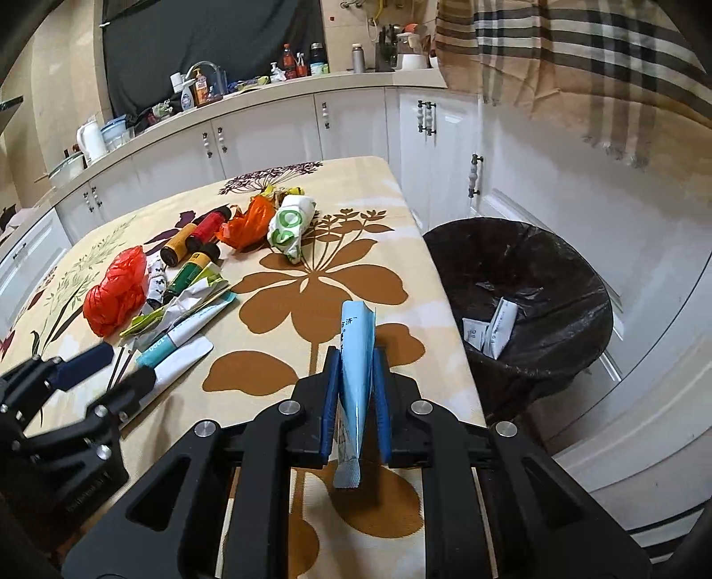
(1) distance from the bin near (x=489, y=331) to the point at (x=353, y=114)? I need it in inches.
Solution: Best guess: 39.8 in.
(2) What's the distance to the bin near (x=489, y=331) from the camera position? I need it in inches.
Solution: Maybe 13.6 in.
(3) What is the distance between the camera and the point at (x=484, y=255)? I need it in inches.
Solution: Depth: 15.6 in.
(4) Tell me how far it is between the point at (x=309, y=202) and the point at (x=288, y=56). I need it in inches.
Solution: roughly 62.1 in
(5) Estimate the camera's range to the point at (x=309, y=202). I need it in inches.
Solution: Somewhere near 9.7 in.
(6) Depth reading at the point at (x=288, y=56)? I need it in inches.
Solution: That's 44.6 in.
(7) How far is the point at (x=163, y=226) from where the picture was taken? I need it in inches.
Solution: 12.5 in or so.
(8) How far back from the lens is the point at (x=476, y=246)? I need it in inches.
Solution: About 15.4 in from the camera.
